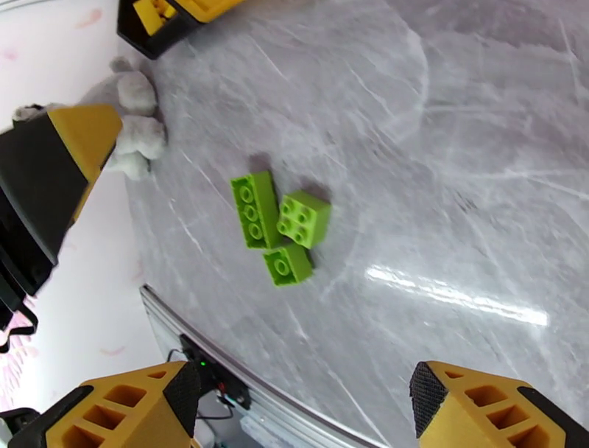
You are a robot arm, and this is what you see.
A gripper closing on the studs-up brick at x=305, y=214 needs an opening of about 1.5in.
